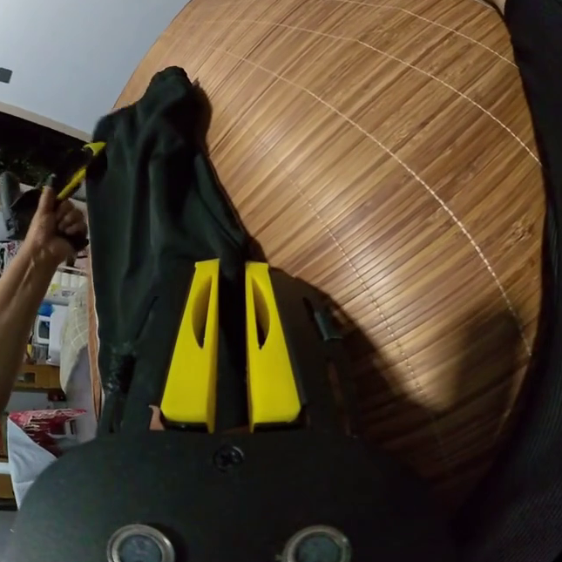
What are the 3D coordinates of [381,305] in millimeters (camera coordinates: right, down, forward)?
(75, 18, 175)

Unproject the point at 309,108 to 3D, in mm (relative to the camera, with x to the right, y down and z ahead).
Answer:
(39, -186, 229)

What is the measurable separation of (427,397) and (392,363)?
0.04 metres

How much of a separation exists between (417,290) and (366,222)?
0.214ft

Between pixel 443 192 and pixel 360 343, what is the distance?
0.13 meters

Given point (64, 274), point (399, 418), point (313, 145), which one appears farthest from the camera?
point (64, 274)

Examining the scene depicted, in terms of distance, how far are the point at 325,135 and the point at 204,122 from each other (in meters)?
0.24

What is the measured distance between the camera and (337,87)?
21.2 centimetres

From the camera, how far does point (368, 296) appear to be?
0.595 ft

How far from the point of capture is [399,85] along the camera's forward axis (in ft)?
0.57

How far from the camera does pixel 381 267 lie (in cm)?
17.9

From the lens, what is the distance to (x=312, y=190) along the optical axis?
0.22 m

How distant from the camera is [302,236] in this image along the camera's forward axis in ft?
0.72

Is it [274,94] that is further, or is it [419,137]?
[274,94]

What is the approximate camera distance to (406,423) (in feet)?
0.50

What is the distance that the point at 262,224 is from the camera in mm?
244

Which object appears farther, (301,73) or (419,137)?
(301,73)

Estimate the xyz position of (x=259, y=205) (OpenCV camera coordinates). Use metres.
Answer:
(-0.022, -0.080, 0.250)

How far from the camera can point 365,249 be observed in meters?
0.19

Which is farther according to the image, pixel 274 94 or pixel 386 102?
pixel 274 94

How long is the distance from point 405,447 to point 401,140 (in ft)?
0.78

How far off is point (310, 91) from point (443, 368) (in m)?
0.29

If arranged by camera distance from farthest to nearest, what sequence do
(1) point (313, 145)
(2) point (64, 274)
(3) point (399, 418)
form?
1. (2) point (64, 274)
2. (1) point (313, 145)
3. (3) point (399, 418)
